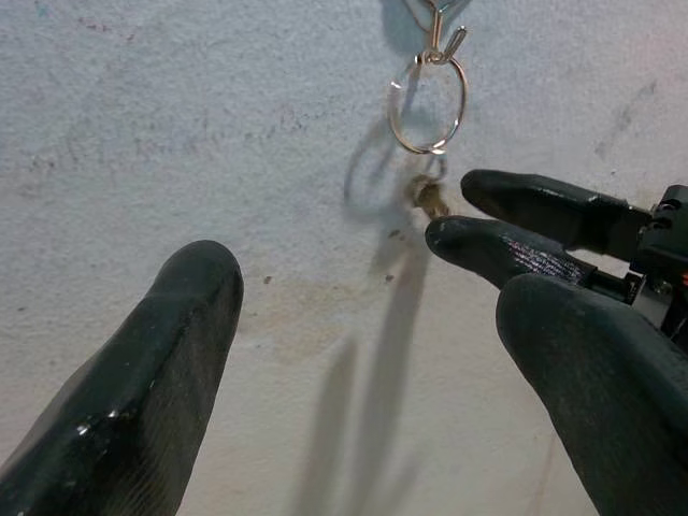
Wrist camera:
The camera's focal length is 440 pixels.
**what is distance of the spot at (252, 273) to the camera
Use centimeters.**
20.2 cm

**Distance, the spot at (252, 273) to the spot at (510, 289), in centimeters?**
12.8 cm

**What's the z-distance of the spot at (423, 364) from the camera, in centimeters?**
28.1 cm

**How far does the spot at (430, 116) lie from the point of view of this shot, in centimeters?**
19.8 cm

